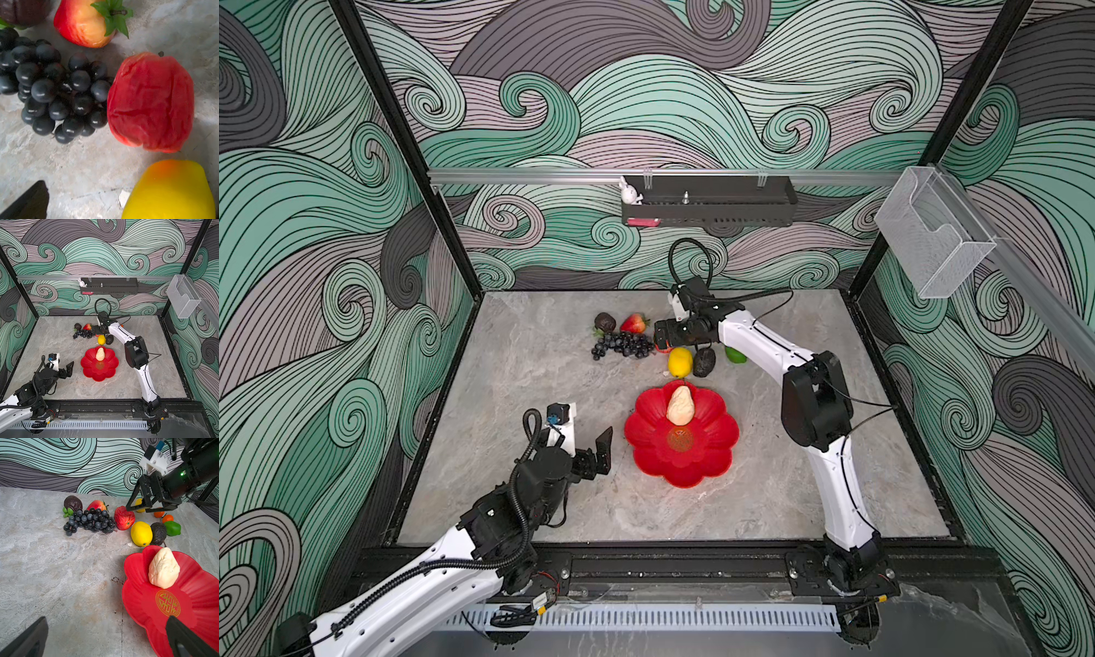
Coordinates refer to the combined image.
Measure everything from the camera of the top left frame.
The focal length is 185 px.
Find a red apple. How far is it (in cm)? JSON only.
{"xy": [149, 102], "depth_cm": 12.1}
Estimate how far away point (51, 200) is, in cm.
19.6
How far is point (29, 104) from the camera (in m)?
0.15
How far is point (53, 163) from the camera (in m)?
0.20
